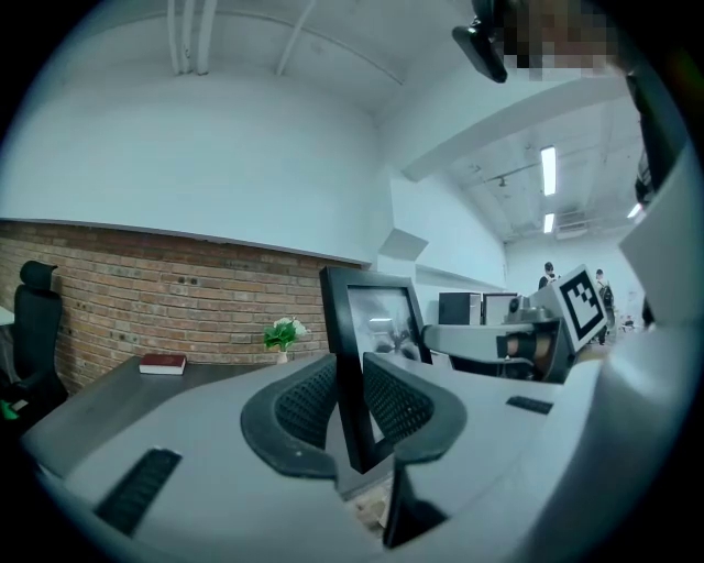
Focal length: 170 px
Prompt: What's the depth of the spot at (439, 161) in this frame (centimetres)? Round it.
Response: 97 cm

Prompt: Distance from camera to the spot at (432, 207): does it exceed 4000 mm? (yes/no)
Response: no

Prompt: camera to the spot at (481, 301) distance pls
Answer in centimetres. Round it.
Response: 162 cm

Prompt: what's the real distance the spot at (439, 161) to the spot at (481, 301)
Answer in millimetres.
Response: 1567 mm

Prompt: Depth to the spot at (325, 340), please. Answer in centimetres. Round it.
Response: 107 cm

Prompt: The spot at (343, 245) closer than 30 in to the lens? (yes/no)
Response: no

